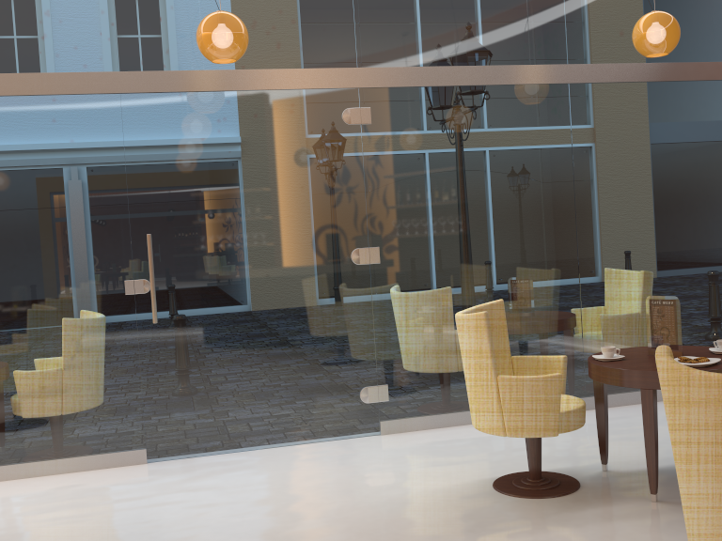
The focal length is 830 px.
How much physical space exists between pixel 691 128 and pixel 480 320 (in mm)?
3277

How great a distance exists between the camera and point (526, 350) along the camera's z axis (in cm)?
629

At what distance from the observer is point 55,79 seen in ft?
17.9

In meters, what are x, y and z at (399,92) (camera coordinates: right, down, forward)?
(0.27, -1.28, 6.00)

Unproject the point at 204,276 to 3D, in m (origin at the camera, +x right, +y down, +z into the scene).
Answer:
(-1.07, 0.04, 5.71)

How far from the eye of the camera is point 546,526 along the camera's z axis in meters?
4.02

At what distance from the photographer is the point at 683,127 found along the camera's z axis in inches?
258

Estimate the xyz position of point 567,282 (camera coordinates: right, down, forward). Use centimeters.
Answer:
(157, 9, 635)

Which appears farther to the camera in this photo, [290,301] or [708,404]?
[290,301]

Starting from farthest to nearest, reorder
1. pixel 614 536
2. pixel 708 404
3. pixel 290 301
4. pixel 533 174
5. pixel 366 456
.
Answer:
pixel 533 174
pixel 290 301
pixel 366 456
pixel 614 536
pixel 708 404

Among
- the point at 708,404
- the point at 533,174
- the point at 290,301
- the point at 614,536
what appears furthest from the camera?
the point at 533,174

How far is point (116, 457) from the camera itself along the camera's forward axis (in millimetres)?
5599

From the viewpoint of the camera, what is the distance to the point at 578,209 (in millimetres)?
6353

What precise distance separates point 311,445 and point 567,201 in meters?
2.64

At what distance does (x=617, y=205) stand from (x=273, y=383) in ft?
9.70

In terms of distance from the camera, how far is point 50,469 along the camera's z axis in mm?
5507

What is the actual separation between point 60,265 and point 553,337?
358 cm

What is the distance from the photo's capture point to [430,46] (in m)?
6.04

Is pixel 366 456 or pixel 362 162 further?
pixel 362 162

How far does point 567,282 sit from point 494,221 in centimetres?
75

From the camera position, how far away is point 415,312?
6.07 m

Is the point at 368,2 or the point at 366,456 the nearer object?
the point at 366,456

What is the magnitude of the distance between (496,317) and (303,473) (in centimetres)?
154
